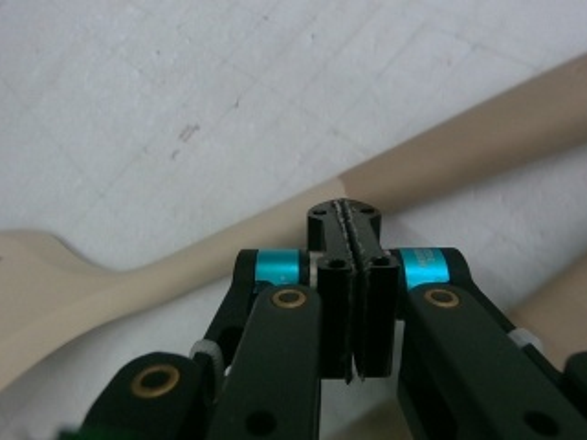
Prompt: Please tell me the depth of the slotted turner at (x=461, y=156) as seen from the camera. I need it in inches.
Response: 3.5 inches

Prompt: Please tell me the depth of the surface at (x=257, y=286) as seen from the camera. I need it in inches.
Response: 3.3 inches

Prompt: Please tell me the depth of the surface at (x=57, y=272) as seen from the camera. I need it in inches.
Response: 5.3 inches

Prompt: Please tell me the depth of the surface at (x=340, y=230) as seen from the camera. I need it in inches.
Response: 3.5 inches

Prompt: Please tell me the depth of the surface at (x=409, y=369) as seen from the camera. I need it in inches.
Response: 2.9 inches

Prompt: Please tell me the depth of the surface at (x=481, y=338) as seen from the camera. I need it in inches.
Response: 2.4 inches

